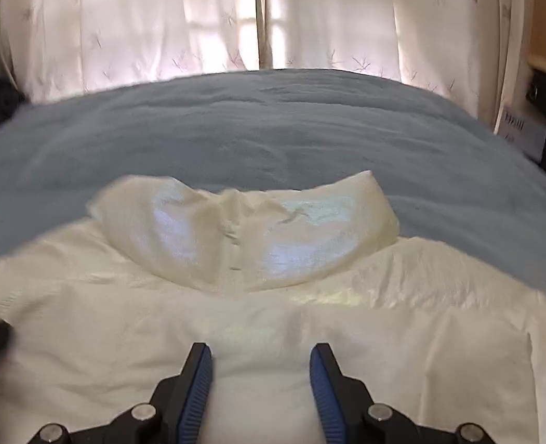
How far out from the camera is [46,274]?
0.590ft

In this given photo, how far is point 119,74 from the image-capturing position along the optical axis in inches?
38.26

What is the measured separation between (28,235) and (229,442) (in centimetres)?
32.2

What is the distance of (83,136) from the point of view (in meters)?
0.500

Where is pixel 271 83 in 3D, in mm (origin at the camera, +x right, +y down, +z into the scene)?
(0, -358, 767)

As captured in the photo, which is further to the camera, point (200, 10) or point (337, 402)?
point (200, 10)

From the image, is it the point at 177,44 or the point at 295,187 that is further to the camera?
the point at 177,44

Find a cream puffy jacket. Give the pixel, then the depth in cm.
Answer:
(285, 353), 13.0 cm

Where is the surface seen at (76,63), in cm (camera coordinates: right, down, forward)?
(-71.7, -62.8, 92.5)

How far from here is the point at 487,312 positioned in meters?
0.166

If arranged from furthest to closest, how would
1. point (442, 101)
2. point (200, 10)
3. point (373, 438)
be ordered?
point (200, 10) → point (442, 101) → point (373, 438)

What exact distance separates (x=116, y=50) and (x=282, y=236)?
1100 mm

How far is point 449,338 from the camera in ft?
0.465

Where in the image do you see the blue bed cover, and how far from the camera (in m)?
[208, 140], 0.436 m

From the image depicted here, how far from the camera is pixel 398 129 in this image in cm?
50.5

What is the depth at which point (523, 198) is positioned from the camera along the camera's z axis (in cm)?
35.7

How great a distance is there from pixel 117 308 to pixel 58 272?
77 millimetres

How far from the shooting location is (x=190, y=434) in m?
0.070

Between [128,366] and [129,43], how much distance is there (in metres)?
1.142
